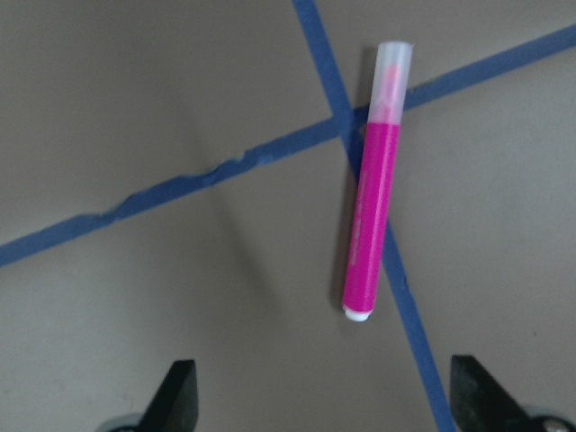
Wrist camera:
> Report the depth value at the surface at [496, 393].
roughly 117 millimeters
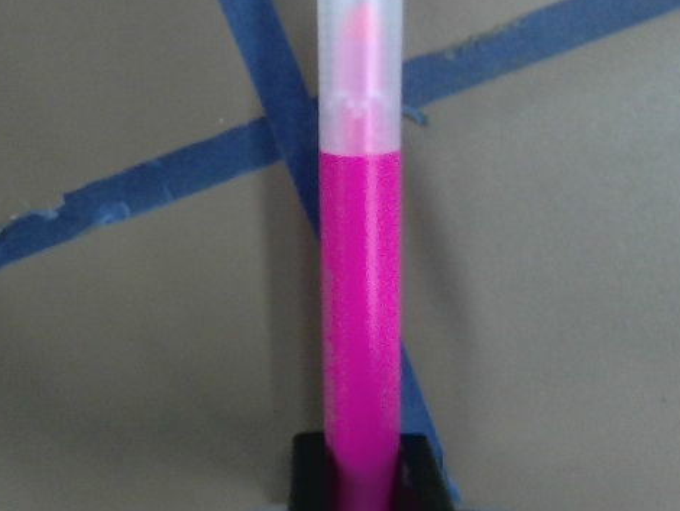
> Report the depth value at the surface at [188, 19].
roughly 134 millimeters
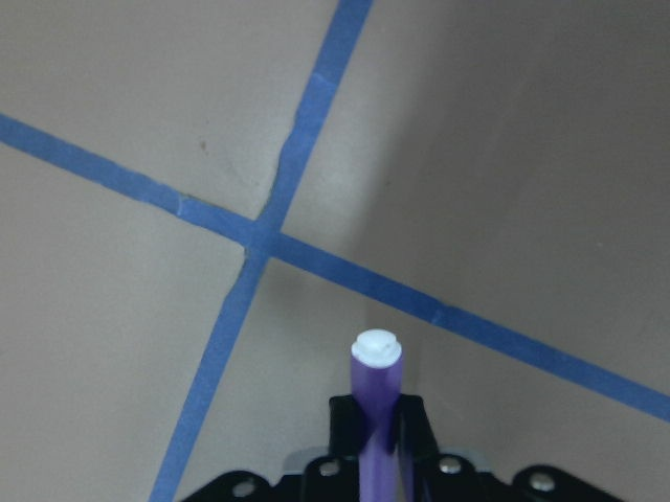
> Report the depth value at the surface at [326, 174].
roughly 168 millimeters
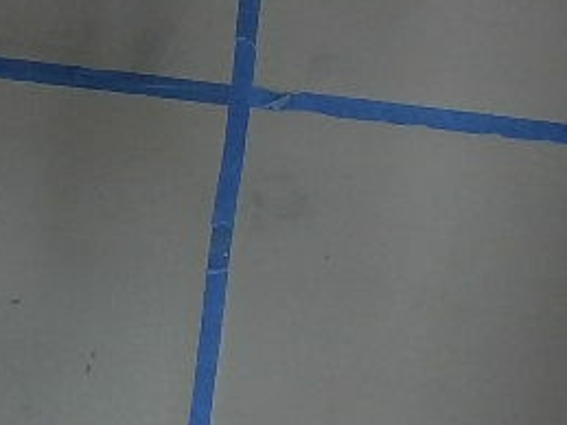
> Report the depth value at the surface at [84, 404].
roughly 504 millimeters
